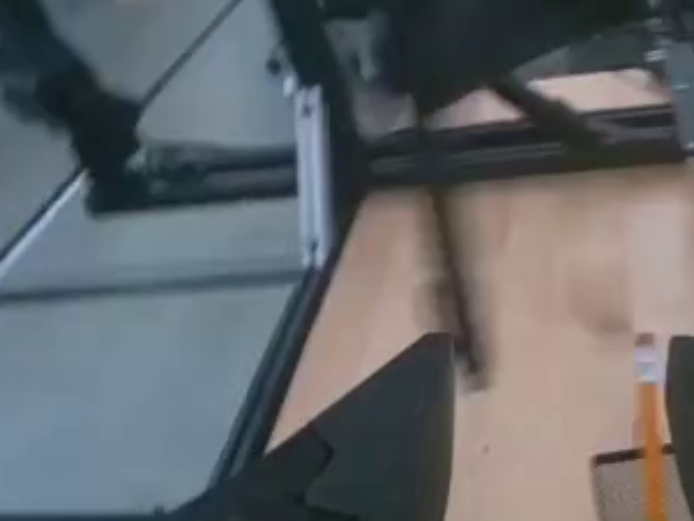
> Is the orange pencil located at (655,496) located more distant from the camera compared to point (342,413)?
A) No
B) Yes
B
